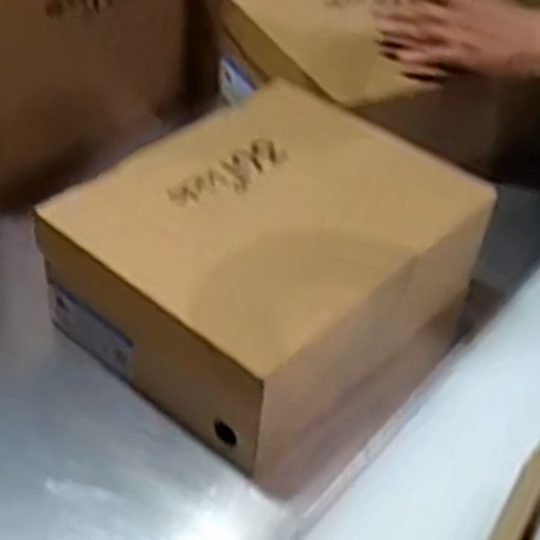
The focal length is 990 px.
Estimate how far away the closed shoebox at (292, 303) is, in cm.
86.3
